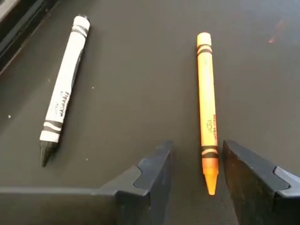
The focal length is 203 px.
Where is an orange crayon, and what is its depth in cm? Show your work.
Position in the image: (206, 113)
Opposite edges: (203, 32), (212, 195)
Span in the image = sqrt((212 - 203)**2 + (195 - 32)**2) = 163 px
Physical span ~ 9.4 cm
Depth = focal length * physical span / span in the image = 203 * 9.4 / 163 = 11.7 cm
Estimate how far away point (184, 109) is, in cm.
11.7
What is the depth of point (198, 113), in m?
0.12
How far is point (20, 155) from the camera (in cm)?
10.9
